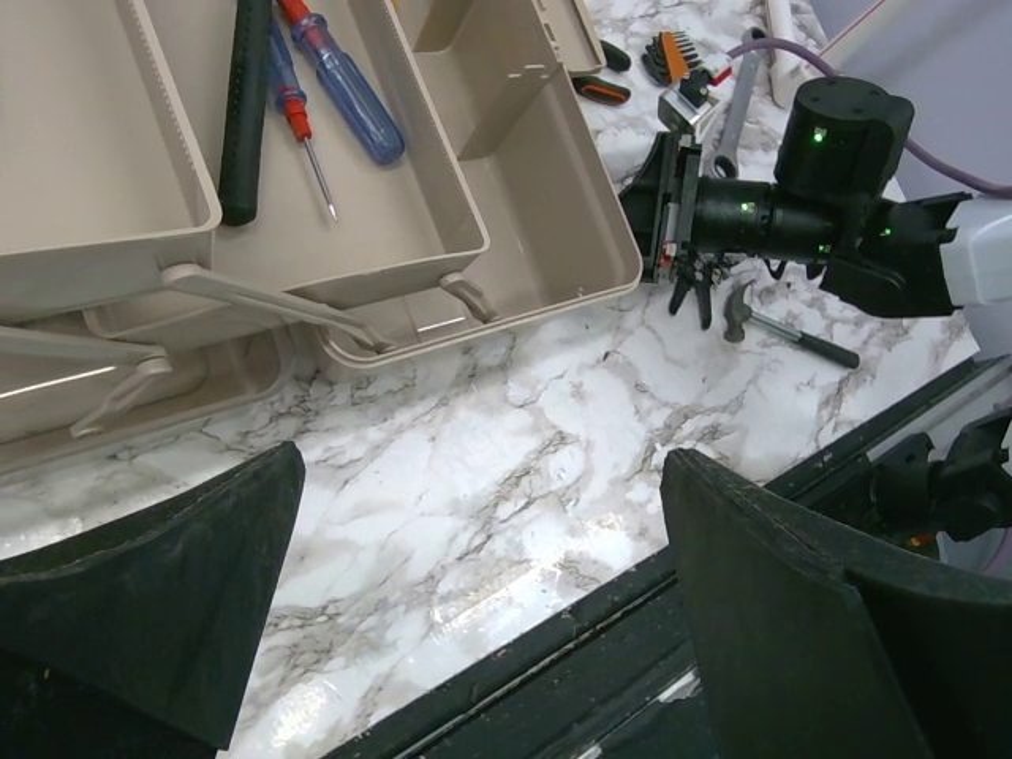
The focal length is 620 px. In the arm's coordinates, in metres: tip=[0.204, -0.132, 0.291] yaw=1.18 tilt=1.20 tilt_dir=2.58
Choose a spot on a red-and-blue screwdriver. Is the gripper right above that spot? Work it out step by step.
Red-and-blue screwdriver: at (290, 98)
Spot straight below the gripper: (329, 532)
Offset right in the picture: about -0.054 m
Offset up in the picture: about 0.200 m
Picture right, in the arm's axes = (cos(yaw), sin(yaw)) = (cos(1.18), sin(1.18)) = (0.381, 0.925)
Picture up, in the arm's axes = (-sin(yaw), cos(yaw)) = (-0.925, 0.381)
Move = offset right * picture right + offset up * picture up = -0.054 * (0.381, 0.925) + 0.200 * (-0.925, 0.381) = (-0.206, 0.026) m
Target = tip + move = (0.204, -0.132) + (-0.206, 0.026) = (-0.002, -0.106) m
Distance to move = sqrt((-0.206)^2 + 0.026^2) = 0.208 m
Lined up (within 0.02 m)? 0.208 >= 0.02, so no
